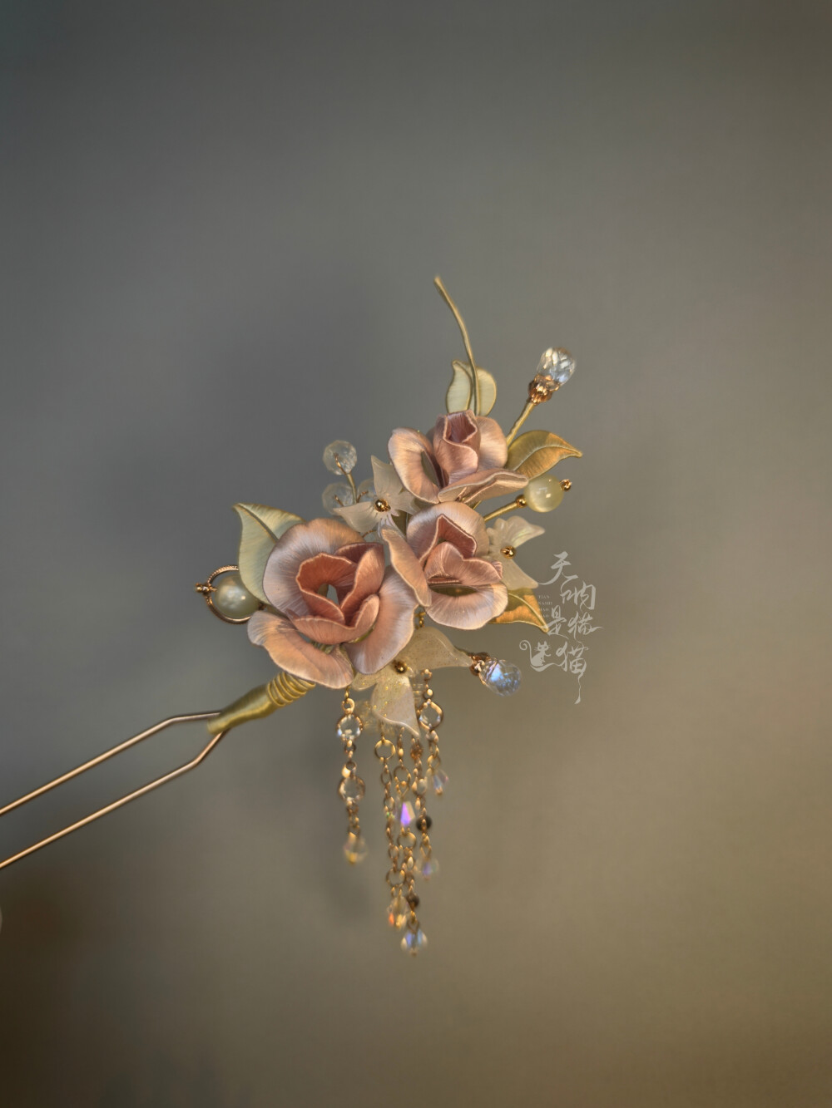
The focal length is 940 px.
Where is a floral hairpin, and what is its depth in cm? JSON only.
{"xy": [396, 593], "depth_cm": 22.6}
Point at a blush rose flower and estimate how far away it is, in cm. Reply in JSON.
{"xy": [331, 604], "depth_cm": 21.7}
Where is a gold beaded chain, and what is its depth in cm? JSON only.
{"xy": [391, 822], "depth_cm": 25.4}
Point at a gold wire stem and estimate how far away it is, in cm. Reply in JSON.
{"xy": [465, 339], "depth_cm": 24.9}
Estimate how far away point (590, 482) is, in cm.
34.2
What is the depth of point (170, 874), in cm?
32.9
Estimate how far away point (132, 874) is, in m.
0.33
